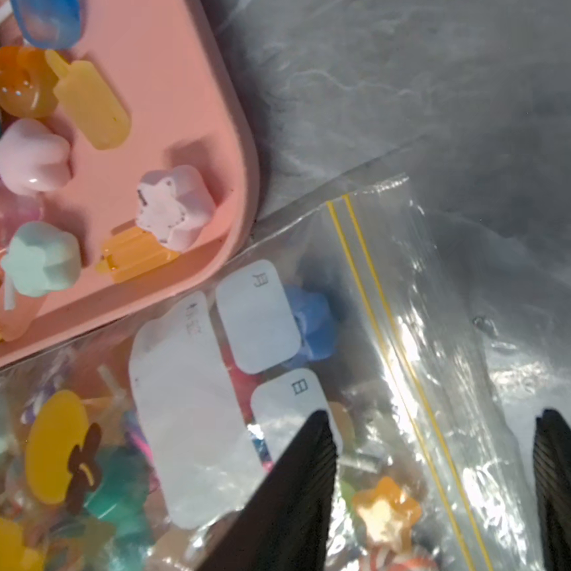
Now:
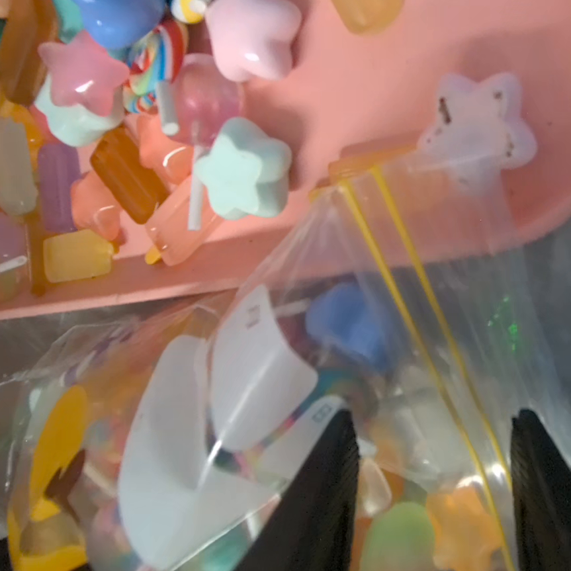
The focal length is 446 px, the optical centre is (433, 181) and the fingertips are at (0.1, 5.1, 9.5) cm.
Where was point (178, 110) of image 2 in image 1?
out of view
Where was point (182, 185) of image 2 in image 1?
[3, 278]
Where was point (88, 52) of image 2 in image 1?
out of view
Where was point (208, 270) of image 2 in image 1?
[37, 338]
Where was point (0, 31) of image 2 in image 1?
out of view
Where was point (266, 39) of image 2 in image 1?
[37, 165]
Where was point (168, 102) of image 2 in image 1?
out of view
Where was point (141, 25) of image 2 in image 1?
out of view
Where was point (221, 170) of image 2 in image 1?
[18, 263]
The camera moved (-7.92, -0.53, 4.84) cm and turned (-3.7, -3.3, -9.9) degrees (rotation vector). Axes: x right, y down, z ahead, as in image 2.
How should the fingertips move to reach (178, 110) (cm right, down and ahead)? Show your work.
In image 1: out of view, so can't triangulate
Estimated depth ≈ 11.5 cm
Right of the camera = (x - centre x) × depth / focal length = (178 - 433) × 11.5 / 446 = -6.6 cm
Down from the camera = (y - centre y) × depth / focal length = (110 - 181) × 11.5 / 446 = -1.8 cm
From the fingertips = (right, down, depth) - fingertips = (-6.6, -1.8, 11.5) - (0.1, 5.1, 9.5) = (-6.7, -6.9, 2.0) cm
Would closing now pinch that exact spot? no
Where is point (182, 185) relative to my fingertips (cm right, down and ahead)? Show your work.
In image 1: (3, 278)
Lens distortion: small
Corrected for the turn = (3, 278) rotated by (3.7, 3.3, 9.9) degrees = (45, 176)
Parallax in x = 45 - 182 = -137 px
Pixels from centre = 45 - 433 = -388 px
Depth = (focal length × move right - pixels from centre × move ahead) / parallax = (446 × (-7.92) - (-388) × 4.84) / (-137) = (-3532.32 - (-1877.92)) / (-137) = -1654.4 / (-137) = 12.1 cm
Right of the camera = (x - centre x) × depth / focal length = (182 - 433) × 12.1 / 446 = -6.8 cm
Down from the camera = (y - centre y) × depth / focal length = (185 - 181) × 12.1 / 446 = 0.1 cm
From the fingertips = (right, down, depth) - fingertips = (-6.8, 0.1, 12.1) - (0.1, 5.1, 9.5) = (-6.9, -5.0, 2.6) cm
Would closing now pinch that exact spot? no
